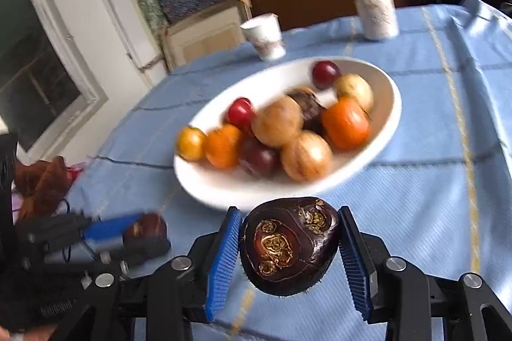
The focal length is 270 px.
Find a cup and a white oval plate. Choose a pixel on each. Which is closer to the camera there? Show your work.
Cup: pixel (260, 31), depth ≈ 48.5 cm
White oval plate: pixel (214, 187), depth ≈ 25.9 cm
Compare the depths: 25.9 < 48.5
Answer: white oval plate
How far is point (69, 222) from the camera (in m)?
0.16
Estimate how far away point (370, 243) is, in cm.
8.8
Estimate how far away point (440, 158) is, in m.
0.21
